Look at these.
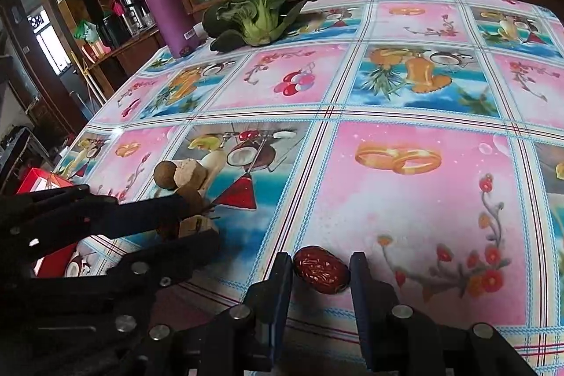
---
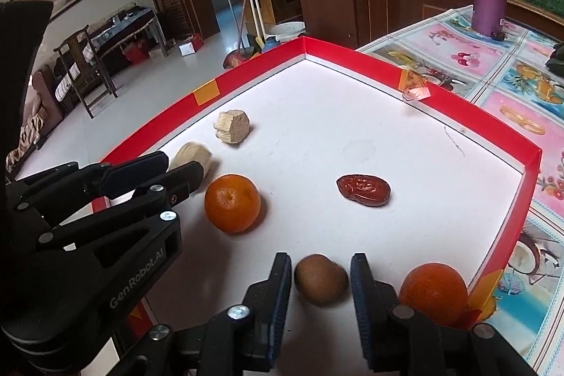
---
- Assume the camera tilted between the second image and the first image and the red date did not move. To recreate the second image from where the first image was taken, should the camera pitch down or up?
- down
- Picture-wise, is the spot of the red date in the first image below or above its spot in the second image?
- below
